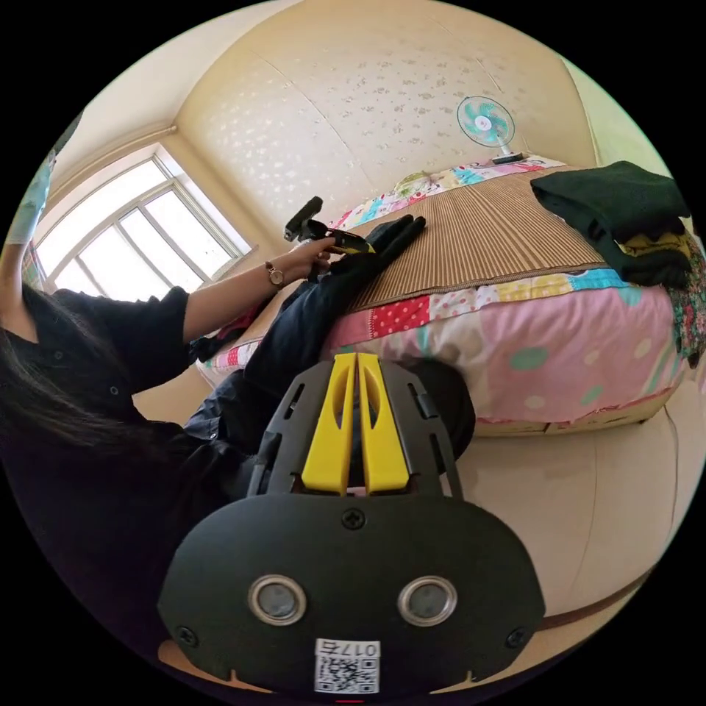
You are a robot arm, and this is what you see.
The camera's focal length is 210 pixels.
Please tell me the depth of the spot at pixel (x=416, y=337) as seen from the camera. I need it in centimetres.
27.5
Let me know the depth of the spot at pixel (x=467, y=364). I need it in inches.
9.8
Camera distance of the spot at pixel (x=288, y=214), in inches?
62.1
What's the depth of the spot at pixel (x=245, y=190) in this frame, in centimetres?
143.9
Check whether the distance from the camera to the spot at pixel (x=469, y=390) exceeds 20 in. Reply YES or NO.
NO.
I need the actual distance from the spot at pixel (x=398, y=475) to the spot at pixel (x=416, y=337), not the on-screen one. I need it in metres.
0.238
